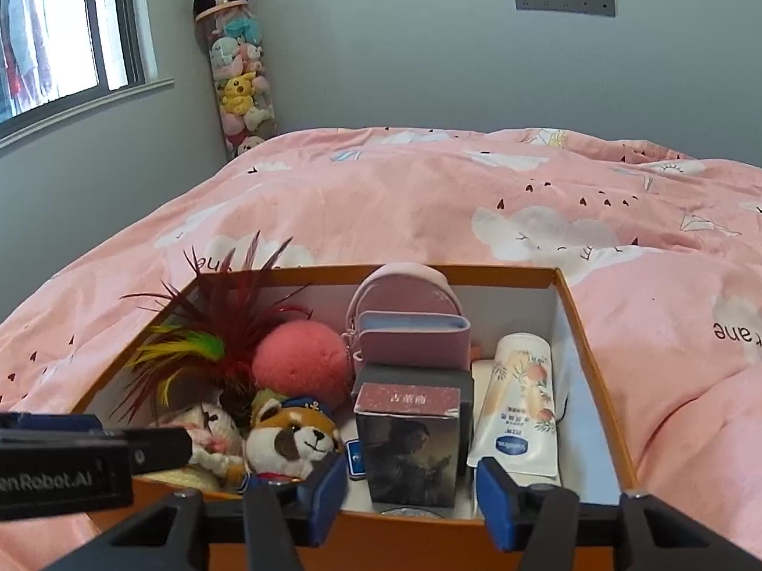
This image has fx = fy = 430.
<question>Swinging the camera right or left would put the white tube closer to the centre of view. Which is it? Format: JSON</question>
<answer>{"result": "right"}</answer>
<question>If the image is covered over from the top downward, is the white tube hidden before the pink wallet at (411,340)? Format: JSON</question>
<answer>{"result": "no"}</answer>
<question>If objects in the photo were listed from top to bottom, which of the pink wallet or the white tube would come earlier? Format: JSON</question>
<answer>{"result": "the pink wallet"}</answer>
